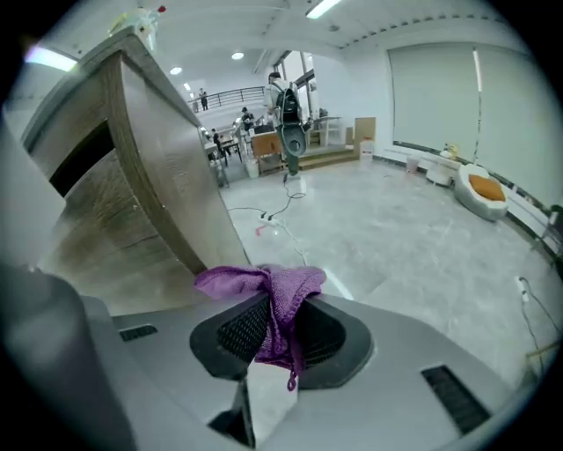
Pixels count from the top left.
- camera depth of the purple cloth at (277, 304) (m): 0.07
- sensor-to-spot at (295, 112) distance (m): 1.43
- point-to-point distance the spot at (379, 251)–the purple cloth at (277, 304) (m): 0.88
